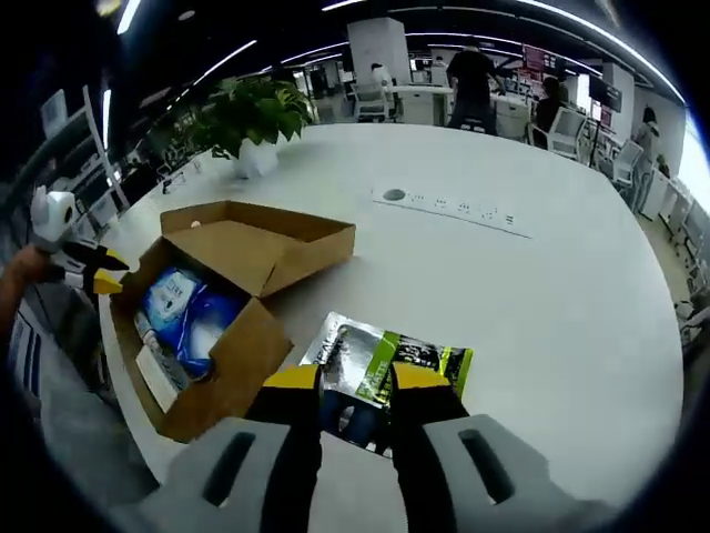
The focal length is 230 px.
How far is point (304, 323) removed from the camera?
0.254 metres

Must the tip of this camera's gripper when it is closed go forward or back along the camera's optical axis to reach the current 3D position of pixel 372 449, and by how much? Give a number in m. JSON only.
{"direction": "forward", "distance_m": 0.024}

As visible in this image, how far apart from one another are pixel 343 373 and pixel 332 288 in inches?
4.35

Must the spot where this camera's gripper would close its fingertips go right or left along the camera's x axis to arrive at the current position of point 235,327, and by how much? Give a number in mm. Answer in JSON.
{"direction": "left", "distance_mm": 104}

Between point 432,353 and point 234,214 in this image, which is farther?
point 234,214

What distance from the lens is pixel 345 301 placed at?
26.9 centimetres

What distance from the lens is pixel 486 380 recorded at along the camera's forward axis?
176 mm

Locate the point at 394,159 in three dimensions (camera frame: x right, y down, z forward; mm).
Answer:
(99, -262, 548)

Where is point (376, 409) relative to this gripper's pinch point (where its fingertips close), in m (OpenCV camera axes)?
(0.007, 0.074, 0.049)

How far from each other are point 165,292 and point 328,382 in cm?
28.7

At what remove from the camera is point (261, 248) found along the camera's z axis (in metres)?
0.288

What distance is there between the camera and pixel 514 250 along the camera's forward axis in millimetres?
281

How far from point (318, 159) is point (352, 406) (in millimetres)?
628

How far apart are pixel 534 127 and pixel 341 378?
107.04 inches

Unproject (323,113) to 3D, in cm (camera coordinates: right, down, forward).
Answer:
(-71.7, -331.5, 443.0)

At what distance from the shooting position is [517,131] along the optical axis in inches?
74.26

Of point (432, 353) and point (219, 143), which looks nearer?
point (432, 353)

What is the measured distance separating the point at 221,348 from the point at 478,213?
1.303 feet

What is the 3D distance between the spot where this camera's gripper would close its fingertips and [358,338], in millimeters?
106

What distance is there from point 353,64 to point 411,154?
17.863ft

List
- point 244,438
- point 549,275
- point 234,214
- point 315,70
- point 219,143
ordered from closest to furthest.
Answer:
point 244,438
point 549,275
point 234,214
point 219,143
point 315,70

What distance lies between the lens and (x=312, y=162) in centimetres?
61.5

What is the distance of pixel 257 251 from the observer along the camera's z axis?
0.273 m

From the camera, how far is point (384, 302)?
26.0 centimetres

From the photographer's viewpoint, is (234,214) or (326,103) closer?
(234,214)

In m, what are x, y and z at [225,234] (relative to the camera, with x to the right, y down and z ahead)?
(-0.204, -0.043, 0.326)

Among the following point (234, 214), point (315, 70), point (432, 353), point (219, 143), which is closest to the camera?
point (432, 353)
